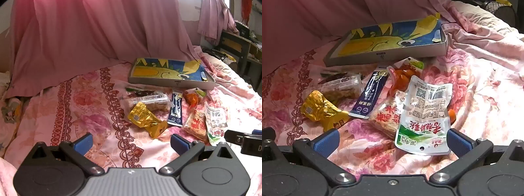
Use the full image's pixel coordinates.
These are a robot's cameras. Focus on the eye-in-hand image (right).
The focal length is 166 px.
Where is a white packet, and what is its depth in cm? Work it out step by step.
Location: (424, 114)
Endpoints: (401, 112), (450, 122)
Size in pixels = √((450 - 401)² + (122 - 112)²) = 50 px
Real size ≈ 8.8 cm
Depth = focal length × real size / size in pixels = 166 × 8.8 / 50 = 29.2 cm
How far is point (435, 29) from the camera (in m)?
0.515
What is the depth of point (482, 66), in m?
0.384
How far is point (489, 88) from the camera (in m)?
0.319
